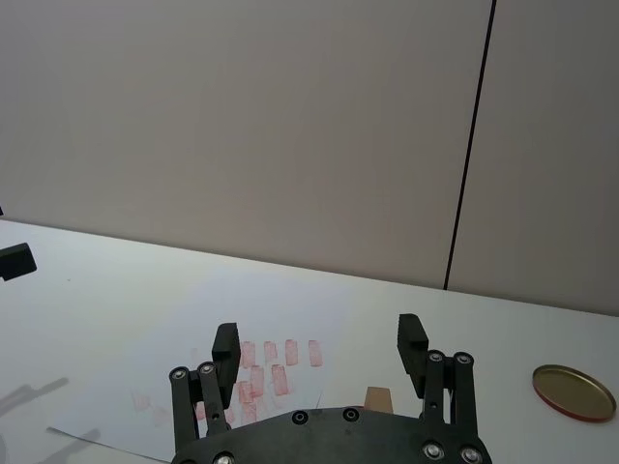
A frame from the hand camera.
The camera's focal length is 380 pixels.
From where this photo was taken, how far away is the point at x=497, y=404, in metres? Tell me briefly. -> The depth of the point at x=497, y=404 is 0.350 meters.
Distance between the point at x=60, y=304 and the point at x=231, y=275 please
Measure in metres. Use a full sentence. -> The vector from the point at x=60, y=304 to the point at x=231, y=275 has a length of 0.214 meters.
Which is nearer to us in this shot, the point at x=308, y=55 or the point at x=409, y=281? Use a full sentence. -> Between the point at x=308, y=55 and the point at x=409, y=281, the one closer to the camera is the point at x=308, y=55.
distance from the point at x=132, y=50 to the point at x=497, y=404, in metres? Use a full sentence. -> The straight-line distance between the point at x=132, y=50 and the point at x=497, y=404 is 0.601 meters.
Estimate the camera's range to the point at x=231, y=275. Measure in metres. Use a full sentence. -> The z-distance from the camera to the point at x=231, y=275 is 0.541 meters.
